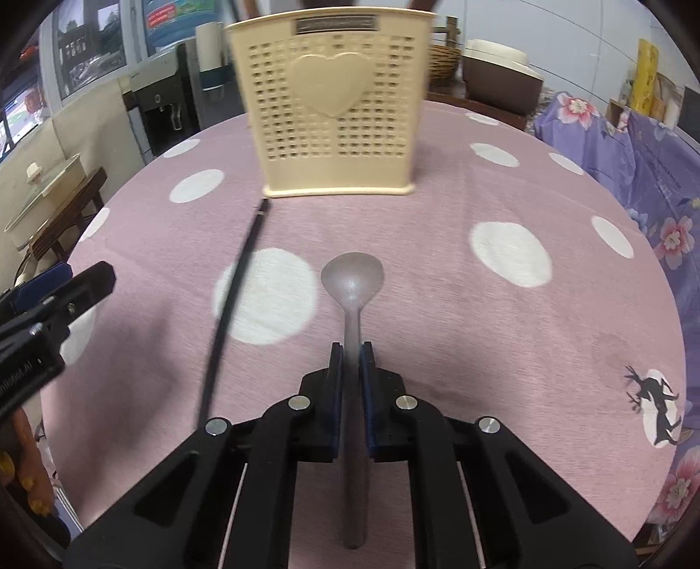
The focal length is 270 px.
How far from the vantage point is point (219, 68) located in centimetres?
53.5

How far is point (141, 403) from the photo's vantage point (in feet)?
0.353

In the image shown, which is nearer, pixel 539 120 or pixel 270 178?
pixel 270 178

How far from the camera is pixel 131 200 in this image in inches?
10.01

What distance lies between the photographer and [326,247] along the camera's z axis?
0.586ft

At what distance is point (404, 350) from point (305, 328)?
53 mm

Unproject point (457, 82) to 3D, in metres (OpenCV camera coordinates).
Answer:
(0.356, -0.670, 0.662)

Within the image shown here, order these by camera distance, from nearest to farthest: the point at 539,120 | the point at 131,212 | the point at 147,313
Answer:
the point at 147,313 < the point at 131,212 < the point at 539,120

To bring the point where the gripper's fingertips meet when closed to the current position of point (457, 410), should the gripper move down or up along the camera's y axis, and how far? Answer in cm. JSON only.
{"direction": "down", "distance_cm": 2.4}

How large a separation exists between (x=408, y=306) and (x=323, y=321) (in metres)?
0.048

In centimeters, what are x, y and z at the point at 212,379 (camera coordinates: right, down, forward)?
(-7.2, 5.0, 12.0)

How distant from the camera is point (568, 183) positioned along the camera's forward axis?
26.3 cm

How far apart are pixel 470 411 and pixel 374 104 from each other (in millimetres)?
197

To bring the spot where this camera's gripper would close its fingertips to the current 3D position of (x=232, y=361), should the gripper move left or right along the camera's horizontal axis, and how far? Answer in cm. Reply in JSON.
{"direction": "left", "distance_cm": 6.3}

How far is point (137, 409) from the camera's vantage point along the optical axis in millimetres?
105

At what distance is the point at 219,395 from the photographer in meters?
0.116

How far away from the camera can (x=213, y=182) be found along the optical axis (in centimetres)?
25.2

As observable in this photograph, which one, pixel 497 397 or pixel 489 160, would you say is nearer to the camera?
pixel 497 397

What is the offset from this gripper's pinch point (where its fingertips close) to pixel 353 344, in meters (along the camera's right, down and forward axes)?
(0.000, -0.005, 0.004)

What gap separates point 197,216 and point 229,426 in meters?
0.209

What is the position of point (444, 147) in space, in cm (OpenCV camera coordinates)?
(11.8, -17.1, 29.5)

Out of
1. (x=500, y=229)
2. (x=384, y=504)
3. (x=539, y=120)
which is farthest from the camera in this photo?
(x=539, y=120)

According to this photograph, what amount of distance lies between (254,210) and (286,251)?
64 mm

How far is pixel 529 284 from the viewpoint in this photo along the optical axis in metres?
0.156

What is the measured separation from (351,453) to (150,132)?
3.817 feet

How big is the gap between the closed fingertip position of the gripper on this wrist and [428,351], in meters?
0.039

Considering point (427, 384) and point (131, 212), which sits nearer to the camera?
point (427, 384)
